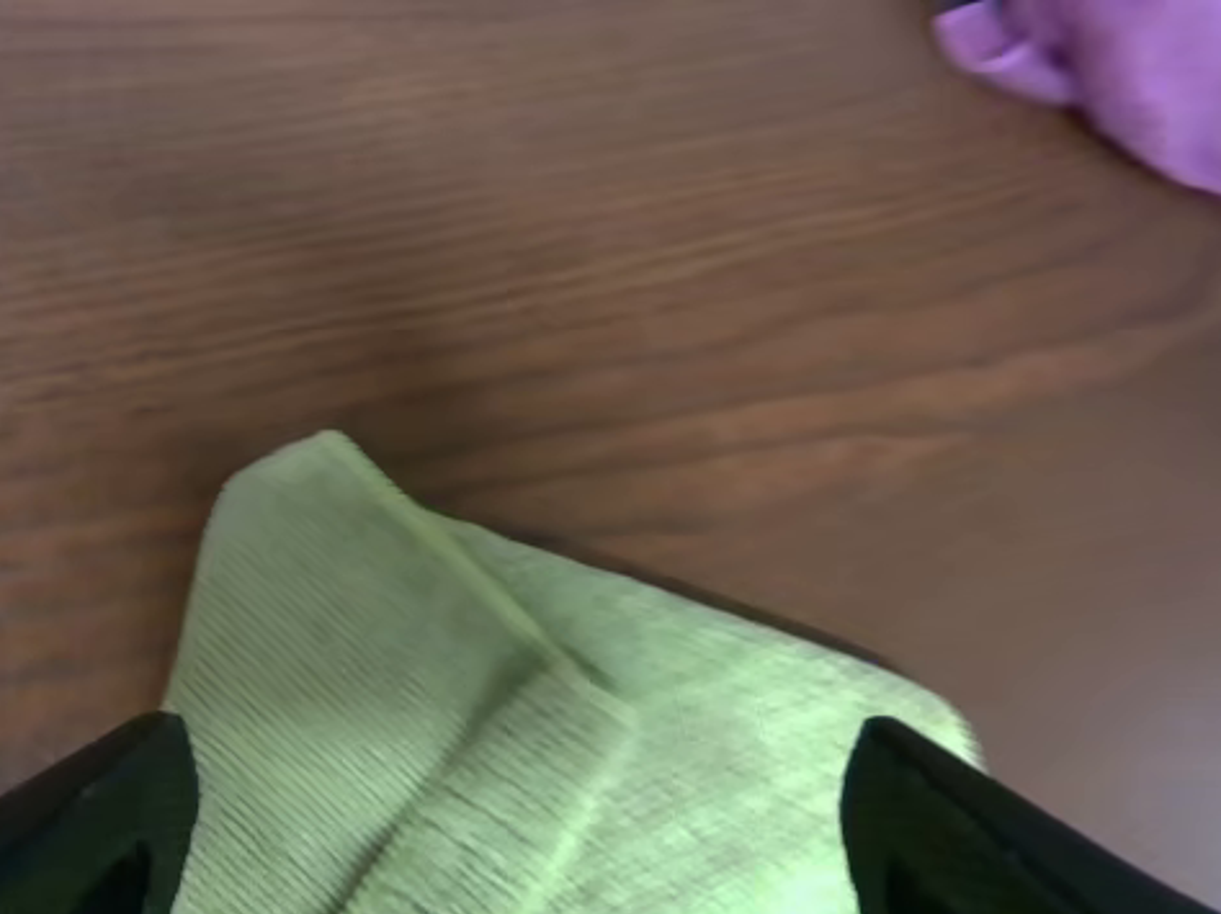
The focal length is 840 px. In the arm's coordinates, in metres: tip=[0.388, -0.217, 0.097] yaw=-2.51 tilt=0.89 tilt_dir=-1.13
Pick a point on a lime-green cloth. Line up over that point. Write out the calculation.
Lime-green cloth: at (511, 745)
Spot straight below the gripper: (408, 791)
Offset right in the image: about 0.021 m
Offset up in the image: about 0.010 m
Image right, in the arm's axes = (cos(yaw), sin(yaw)) = (cos(-2.51), sin(-2.51)) = (-0.807, -0.590)
Image up, in the arm's axes = (-sin(yaw), cos(yaw)) = (0.590, -0.807)
Move = offset right * image right + offset up * image up = 0.021 * (-0.807, -0.590) + 0.010 * (0.590, -0.807) = (-0.011, -0.020) m
Target = tip + move = (0.388, -0.217) + (-0.011, -0.020) = (0.377, -0.237) m
Length of the move = sqrt((-0.011)^2 + (-0.020)^2) = 0.023 m
Lined up before moving (within 0.02 m)? 0.023 >= 0.02, so no
